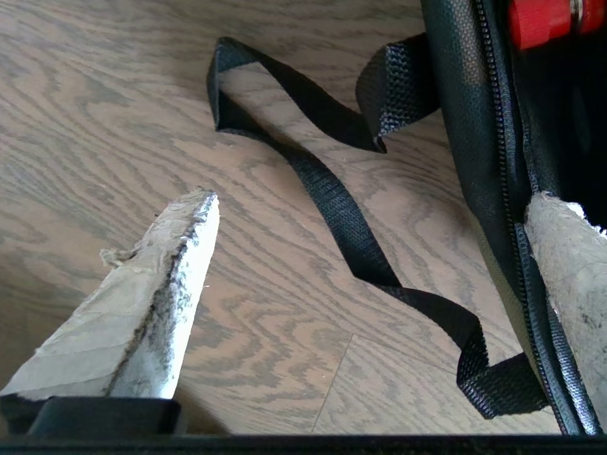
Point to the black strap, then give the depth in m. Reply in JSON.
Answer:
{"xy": [343, 208], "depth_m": 0.275}

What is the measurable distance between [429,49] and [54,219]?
0.365m

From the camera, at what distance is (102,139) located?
12.98 inches

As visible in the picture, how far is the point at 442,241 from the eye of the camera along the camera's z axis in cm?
27.0

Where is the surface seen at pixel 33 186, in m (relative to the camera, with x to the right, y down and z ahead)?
(-0.230, -0.035, 0.370)

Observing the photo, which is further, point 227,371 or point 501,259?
point 227,371

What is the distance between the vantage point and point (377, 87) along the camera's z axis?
0.132m

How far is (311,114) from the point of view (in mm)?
266

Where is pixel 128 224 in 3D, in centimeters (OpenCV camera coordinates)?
(-14.4, -0.3, 35.3)

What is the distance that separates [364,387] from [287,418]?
9.1 cm

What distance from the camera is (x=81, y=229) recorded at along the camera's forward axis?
37.3 cm

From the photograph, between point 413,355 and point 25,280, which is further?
point 25,280

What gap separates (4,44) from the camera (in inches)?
12.81

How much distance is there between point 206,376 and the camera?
0.395 metres

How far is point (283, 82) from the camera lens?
0.263 m

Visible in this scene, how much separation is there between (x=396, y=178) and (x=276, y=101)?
0.094 m

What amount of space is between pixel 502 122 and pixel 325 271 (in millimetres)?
210

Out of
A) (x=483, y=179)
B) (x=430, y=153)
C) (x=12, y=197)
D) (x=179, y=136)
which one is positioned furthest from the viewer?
(x=12, y=197)
